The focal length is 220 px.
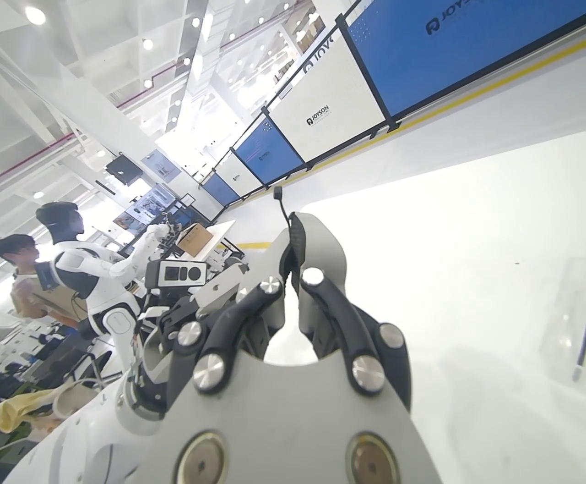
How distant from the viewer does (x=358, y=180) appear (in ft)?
6.42

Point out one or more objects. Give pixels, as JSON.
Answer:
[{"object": "thin black zip tie", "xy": [282, 206]}, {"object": "clear plastic container", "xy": [567, 320]}]

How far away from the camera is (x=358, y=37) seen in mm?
1817

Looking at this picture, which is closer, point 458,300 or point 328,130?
point 458,300

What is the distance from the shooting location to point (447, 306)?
0.25 m

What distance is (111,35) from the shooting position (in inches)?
145.22

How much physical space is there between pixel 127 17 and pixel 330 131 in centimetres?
446.3

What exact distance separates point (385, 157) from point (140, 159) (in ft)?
16.86

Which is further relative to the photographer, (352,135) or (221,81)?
(221,81)

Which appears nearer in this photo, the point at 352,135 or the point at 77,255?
the point at 77,255

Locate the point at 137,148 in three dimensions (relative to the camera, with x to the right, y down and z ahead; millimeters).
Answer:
(-3491, -1858, 4478)

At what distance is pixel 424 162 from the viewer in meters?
1.51

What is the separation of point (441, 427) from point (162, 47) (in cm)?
636.7

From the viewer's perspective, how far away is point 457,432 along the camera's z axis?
175mm

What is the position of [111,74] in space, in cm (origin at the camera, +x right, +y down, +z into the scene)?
(-386.8, -330.8, 423.0)

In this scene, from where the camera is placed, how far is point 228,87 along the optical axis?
4898mm

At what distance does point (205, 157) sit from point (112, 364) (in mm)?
4606

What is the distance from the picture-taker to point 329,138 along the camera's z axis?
270.9 cm
